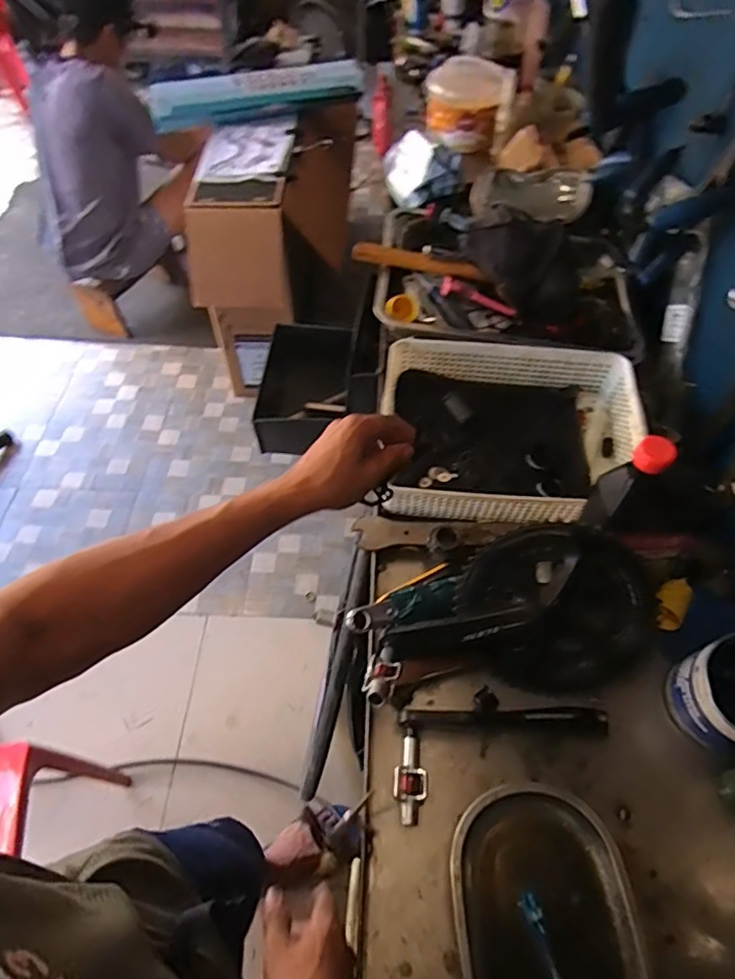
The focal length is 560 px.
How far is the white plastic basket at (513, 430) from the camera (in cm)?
75.1
